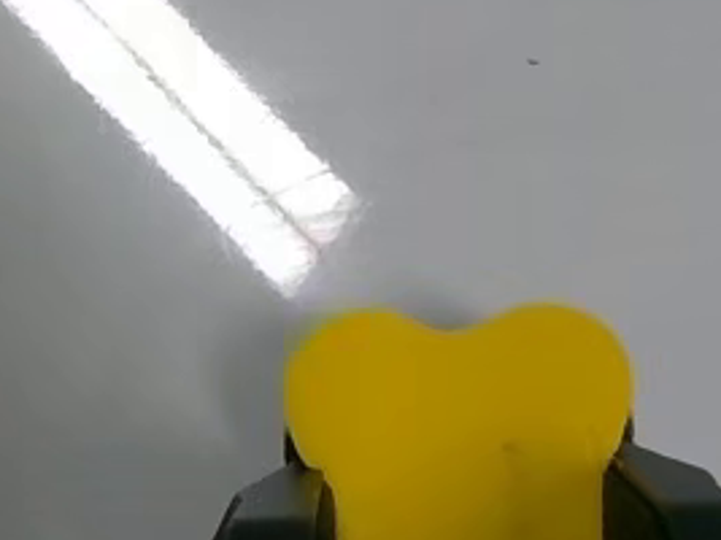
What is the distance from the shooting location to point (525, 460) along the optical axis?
0.296 feet

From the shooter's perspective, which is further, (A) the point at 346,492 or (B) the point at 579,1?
(B) the point at 579,1

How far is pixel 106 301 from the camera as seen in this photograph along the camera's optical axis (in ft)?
0.39

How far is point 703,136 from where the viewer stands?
0.13 meters

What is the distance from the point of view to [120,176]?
123 millimetres

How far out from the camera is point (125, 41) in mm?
127

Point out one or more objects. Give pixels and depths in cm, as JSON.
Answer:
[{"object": "yellow eraser", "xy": [457, 422], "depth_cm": 9.1}]

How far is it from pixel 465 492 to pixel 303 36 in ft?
0.21

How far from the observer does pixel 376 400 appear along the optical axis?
0.09 metres

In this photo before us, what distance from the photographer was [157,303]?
11.9cm

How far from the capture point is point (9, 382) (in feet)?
0.37

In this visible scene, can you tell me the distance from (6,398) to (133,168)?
0.097 feet

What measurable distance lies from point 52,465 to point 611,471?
5.9cm

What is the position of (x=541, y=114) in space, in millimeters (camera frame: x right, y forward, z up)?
(22, 130, 18)

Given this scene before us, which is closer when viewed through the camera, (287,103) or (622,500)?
(622,500)

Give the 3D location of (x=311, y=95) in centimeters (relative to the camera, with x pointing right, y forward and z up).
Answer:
(-0.6, 12.8, 2.0)
